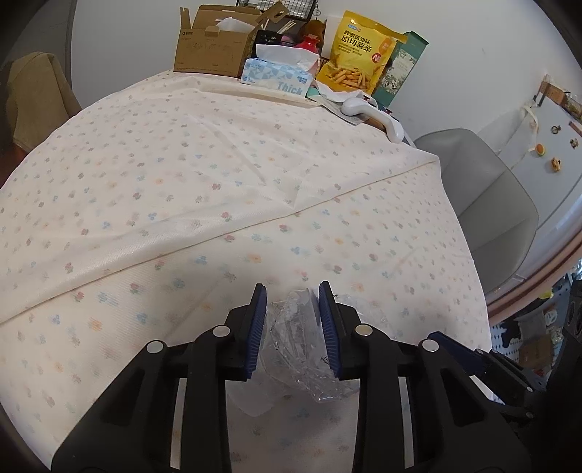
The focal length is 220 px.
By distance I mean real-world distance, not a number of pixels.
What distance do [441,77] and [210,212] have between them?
1048 mm

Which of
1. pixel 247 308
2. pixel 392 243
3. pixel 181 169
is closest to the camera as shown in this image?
pixel 247 308

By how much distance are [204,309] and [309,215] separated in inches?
4.82

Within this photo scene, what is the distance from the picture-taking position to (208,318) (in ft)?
0.408

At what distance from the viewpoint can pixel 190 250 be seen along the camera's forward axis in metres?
0.146

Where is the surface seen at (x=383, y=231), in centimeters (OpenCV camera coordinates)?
(10.0, -0.1, 22.7)

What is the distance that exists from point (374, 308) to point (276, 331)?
0.087 metres

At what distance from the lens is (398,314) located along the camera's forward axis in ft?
0.556

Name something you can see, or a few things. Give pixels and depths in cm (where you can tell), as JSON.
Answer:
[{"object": "cardboard box", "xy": [211, 47], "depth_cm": 32.6}, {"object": "yellow snack bag", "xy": [360, 58], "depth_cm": 49.2}, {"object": "tissue box", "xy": [276, 75], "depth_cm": 35.0}, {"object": "pale translucent scrap", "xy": [251, 398], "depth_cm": 10.2}, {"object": "grey chair", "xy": [484, 204]}, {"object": "flowered tablecloth", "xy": [218, 175], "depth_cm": 19.6}]

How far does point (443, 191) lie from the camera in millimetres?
388

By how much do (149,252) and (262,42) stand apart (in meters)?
0.728

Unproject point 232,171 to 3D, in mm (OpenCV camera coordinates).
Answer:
(-56, -59, 205)

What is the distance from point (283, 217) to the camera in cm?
19.2

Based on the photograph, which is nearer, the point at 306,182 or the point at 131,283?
the point at 131,283

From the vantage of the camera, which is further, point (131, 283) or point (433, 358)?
point (131, 283)

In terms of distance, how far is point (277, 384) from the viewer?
0.113 meters

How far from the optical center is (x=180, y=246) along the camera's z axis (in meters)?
0.142

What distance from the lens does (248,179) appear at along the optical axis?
20.5 cm
